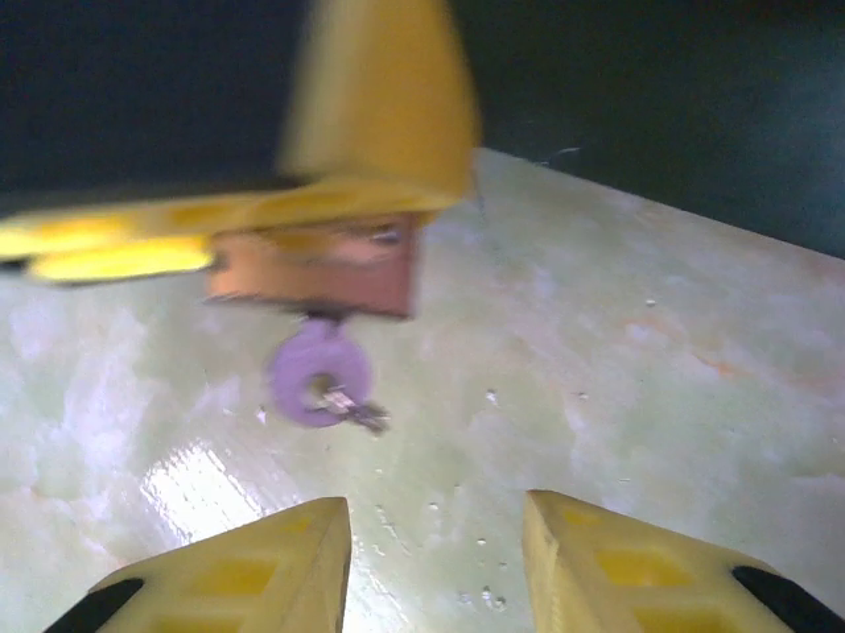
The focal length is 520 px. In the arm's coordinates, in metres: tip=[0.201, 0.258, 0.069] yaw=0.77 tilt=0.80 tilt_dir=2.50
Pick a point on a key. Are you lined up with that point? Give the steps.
Key: pixel (317, 376)
Spot straight below the gripper: (469, 514)
Gap right in the image: about -0.012 m
Gap up in the image: about 0.020 m
Image right, in the arm's axes = (cos(yaw), sin(yaw)) = (cos(0.77), sin(0.77)) = (0.718, 0.696)
Image up, in the arm's axes = (-sin(yaw), cos(yaw)) = (-0.696, 0.718)
Move = gap right * image right + gap up * image up = -0.012 * (0.718, 0.696) + 0.020 * (-0.696, 0.718) = (-0.023, 0.006) m
New position = tip + move = (0.201, 0.258) + (-0.023, 0.006) = (0.178, 0.264) m
Length of the move = sqrt((-0.023)^2 + 0.006^2) = 0.024 m
Lined up (within 0.02 m)? 0.024 >= 0.02, so no
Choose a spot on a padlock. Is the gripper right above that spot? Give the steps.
Padlock: pixel (317, 271)
Spot straight below the gripper: (469, 514)
Gap right in the image: about -0.010 m
Gap up in the image: about 0.033 m
Image right, in the arm's axes = (cos(yaw), sin(yaw)) = (cos(0.77), sin(0.77)) = (0.718, 0.696)
Image up, in the arm's axes = (-sin(yaw), cos(yaw)) = (-0.696, 0.718)
Move = gap right * image right + gap up * image up = -0.010 * (0.718, 0.696) + 0.033 * (-0.696, 0.718) = (-0.030, 0.017) m
New position = tip + move = (0.201, 0.258) + (-0.030, 0.017) = (0.171, 0.275) m
Length of the move = sqrt((-0.030)^2 + 0.017^2) = 0.034 m
Lined up (within 0.02 m)? 0.034 >= 0.02, so no
